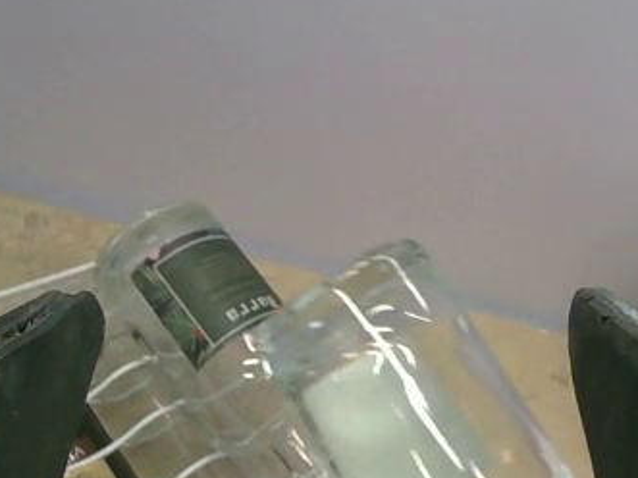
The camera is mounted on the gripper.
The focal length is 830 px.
Prompt: Let me check the distance from point (133, 266) to point (101, 157).
1. 11.2 inches 2. 31.0 inches 3. 6.7 inches 4. 18.6 inches
Response: 1

Prompt: Estimate depth: point (6, 58).
1. 18.2 inches 2. 28.4 inches
Response: 2

Prompt: Can you measure point (6, 58) to point (216, 423)?
1. 22.4 inches 2. 15.7 inches
Response: 2

